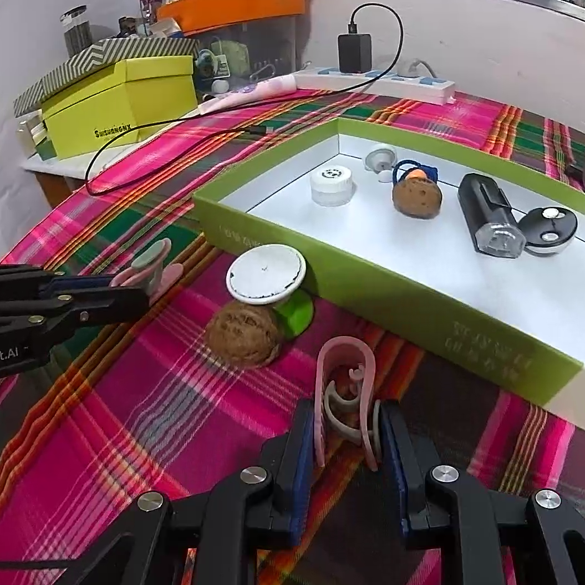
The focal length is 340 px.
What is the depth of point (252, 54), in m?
0.459
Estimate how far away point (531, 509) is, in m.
0.063
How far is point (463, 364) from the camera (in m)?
0.135
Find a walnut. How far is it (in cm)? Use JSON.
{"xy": [417, 197], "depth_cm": 18.7}
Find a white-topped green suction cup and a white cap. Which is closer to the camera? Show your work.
White-topped green suction cup: pixel (268, 279), depth ~ 13.4 cm
White cap: pixel (331, 186), depth ~ 20.2 cm
Depths: 13.4 < 20.2
Closer: white-topped green suction cup
